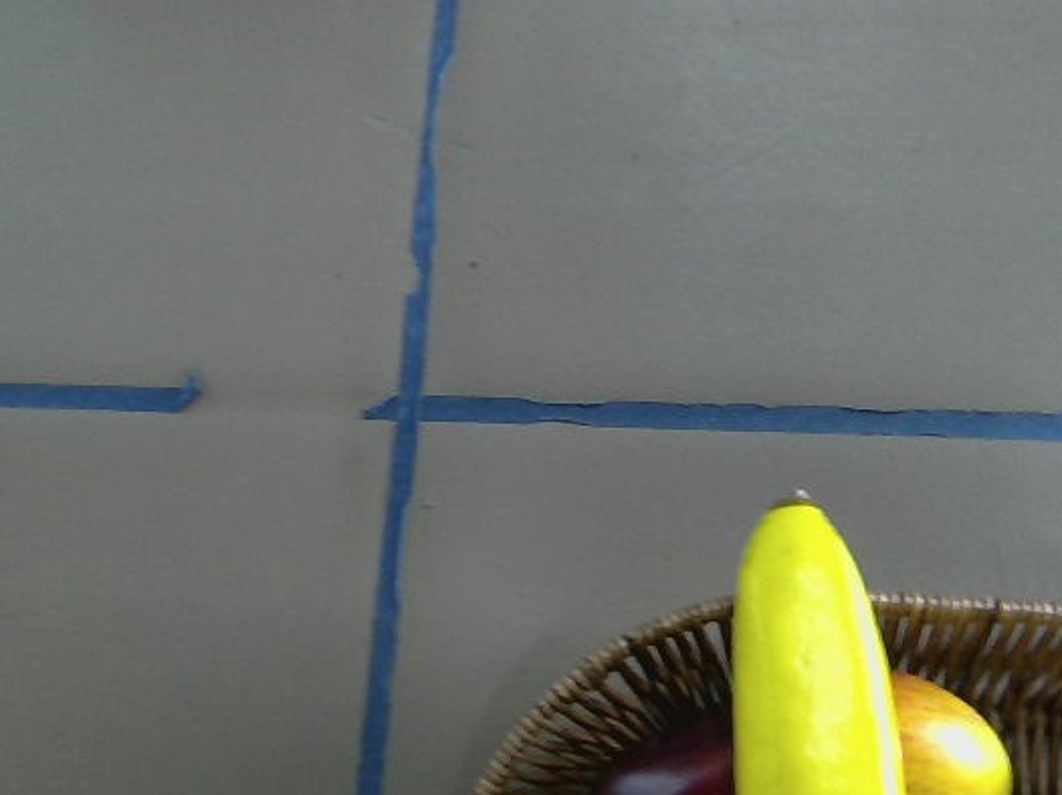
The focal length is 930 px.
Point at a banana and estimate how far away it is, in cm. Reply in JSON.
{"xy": [816, 737], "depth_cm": 22.8}
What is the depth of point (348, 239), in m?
0.373
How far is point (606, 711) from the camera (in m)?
0.300
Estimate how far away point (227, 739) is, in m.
0.353
